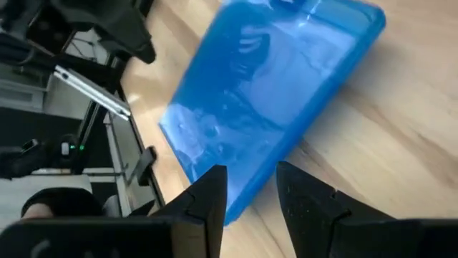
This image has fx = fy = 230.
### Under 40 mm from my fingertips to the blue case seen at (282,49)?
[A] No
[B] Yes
[A]

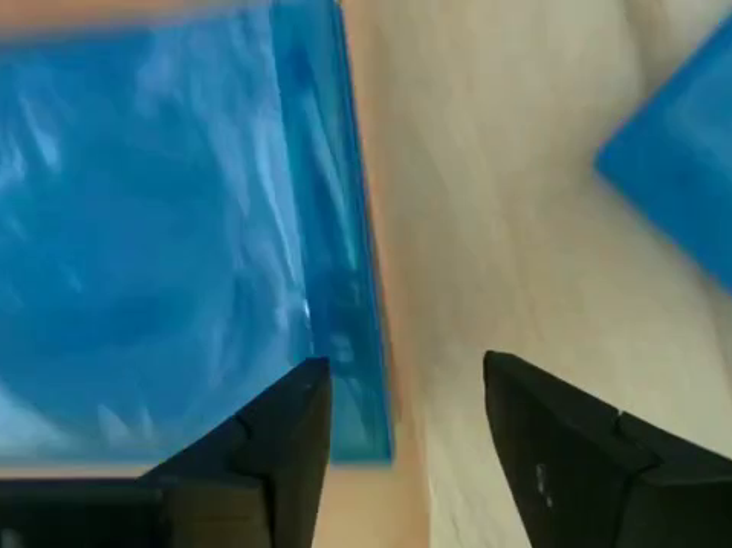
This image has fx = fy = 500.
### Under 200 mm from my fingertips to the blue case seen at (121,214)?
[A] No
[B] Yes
[B]

